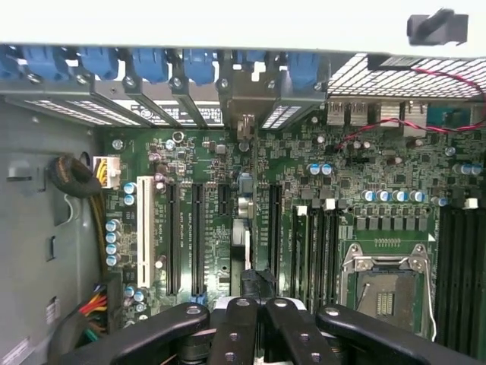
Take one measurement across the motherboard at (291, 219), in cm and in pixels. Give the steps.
Physical size ≈ 27.4 cm
Opposite edges: (107, 211), (440, 226)
Size in pixels = √((440 - 107)² + (226 - 211)²) = 333 px
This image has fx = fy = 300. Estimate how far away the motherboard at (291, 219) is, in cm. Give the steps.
Depth = focal length × physical size / size in pixels = 300 × 27.4 / 333 = 24.7 cm
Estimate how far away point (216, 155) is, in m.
0.239
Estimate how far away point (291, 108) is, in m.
0.149
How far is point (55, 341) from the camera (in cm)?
17.7
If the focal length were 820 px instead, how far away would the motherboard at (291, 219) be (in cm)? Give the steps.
Depth = focal length × physical size / size in pixels = 820 × 27.4 / 333 = 67.5 cm
